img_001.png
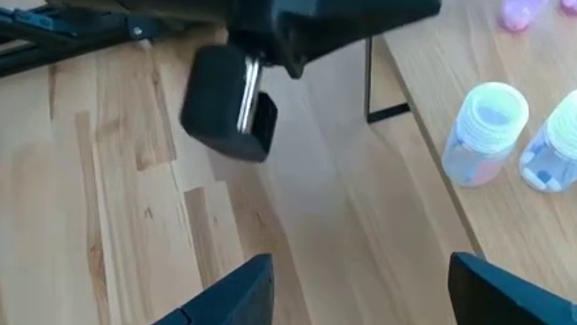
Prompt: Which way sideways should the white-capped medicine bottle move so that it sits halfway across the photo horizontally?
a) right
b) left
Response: b

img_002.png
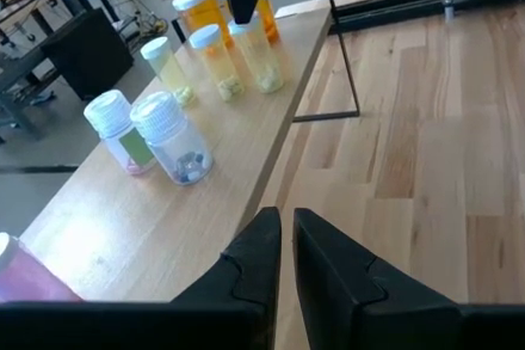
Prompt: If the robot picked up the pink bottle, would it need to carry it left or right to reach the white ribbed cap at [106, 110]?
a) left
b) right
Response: b

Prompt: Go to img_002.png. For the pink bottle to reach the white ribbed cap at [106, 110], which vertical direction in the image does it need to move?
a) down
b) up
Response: b

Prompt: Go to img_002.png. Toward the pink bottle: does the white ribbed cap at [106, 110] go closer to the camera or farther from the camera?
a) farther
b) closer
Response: b

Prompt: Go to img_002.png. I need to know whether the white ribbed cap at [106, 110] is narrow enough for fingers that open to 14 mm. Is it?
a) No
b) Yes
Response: a

